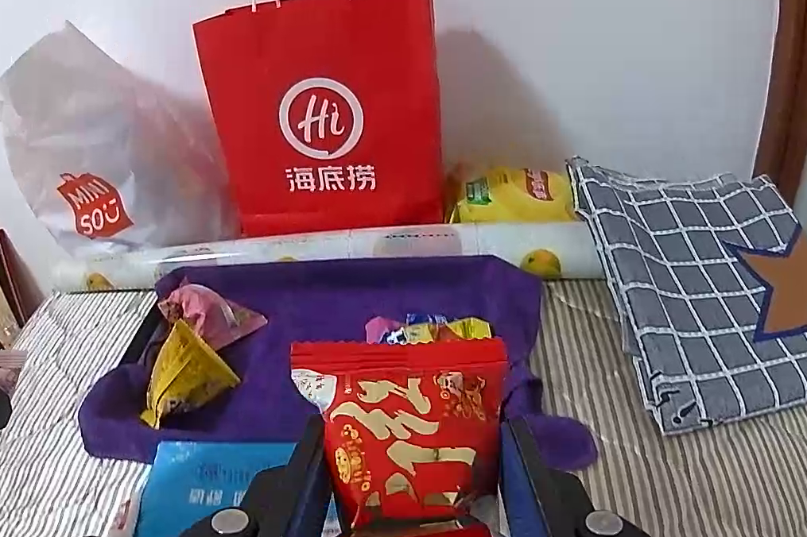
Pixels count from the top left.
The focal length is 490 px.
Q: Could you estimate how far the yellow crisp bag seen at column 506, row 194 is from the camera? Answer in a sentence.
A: The yellow crisp bag seen at column 506, row 194 appears at a camera distance of 52.0 cm.
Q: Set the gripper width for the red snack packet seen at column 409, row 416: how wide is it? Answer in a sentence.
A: In reality, the red snack packet seen at column 409, row 416 is 3.7 cm wide.
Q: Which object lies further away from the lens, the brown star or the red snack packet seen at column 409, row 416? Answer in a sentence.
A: Of the brown star and the red snack packet seen at column 409, row 416, the one farther from the camera is the brown star.
